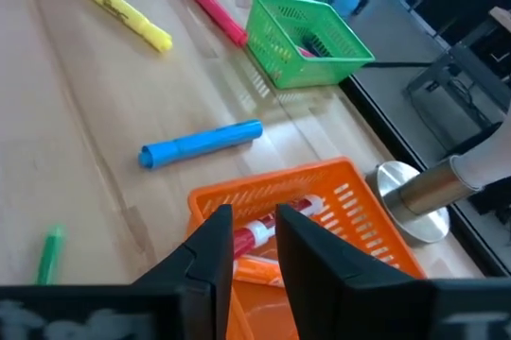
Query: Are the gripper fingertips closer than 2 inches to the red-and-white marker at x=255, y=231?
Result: no
